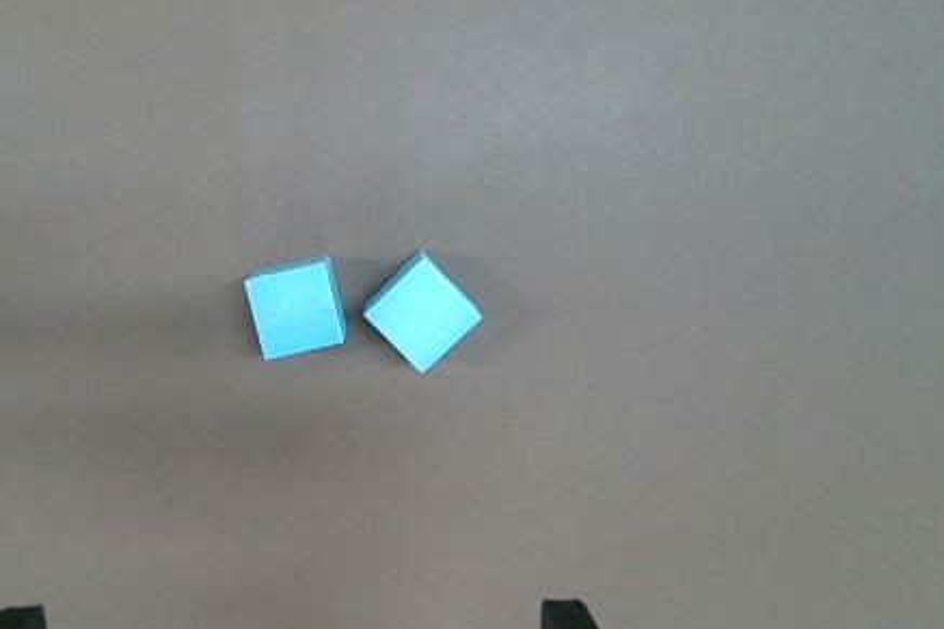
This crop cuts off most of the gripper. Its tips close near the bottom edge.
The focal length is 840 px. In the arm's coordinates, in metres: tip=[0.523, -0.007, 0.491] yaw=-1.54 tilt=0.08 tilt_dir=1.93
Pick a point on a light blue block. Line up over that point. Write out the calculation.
Light blue block: pixel (420, 310)
Spot straight below the gripper: (379, 307)
Offset right in the picture ≈ 0.029 m
Offset up in the picture ≈ -0.003 m
Picture right, in the arm's axes = (cos(yaw), sin(yaw)) = (cos(-1.54), sin(-1.54)) = (0.031, -1.000)
Picture up, in the arm's axes = (-sin(yaw), cos(yaw)) = (1.000, 0.031)
Move = offset right × picture right + offset up × picture up = 0.029 × (0.031, -1.000) + (-0.003) × (1.000, 0.031) = (-0.002, -0.029) m
New position = tip + move = (0.523, -0.007) + (-0.002, -0.029) = (0.521, -0.036) m
Length of the move = √((-0.002)² + (-0.029)²) = 0.029 m
Already lined up (within 0.02 m)? 0.029 ≥ 0.02, so no
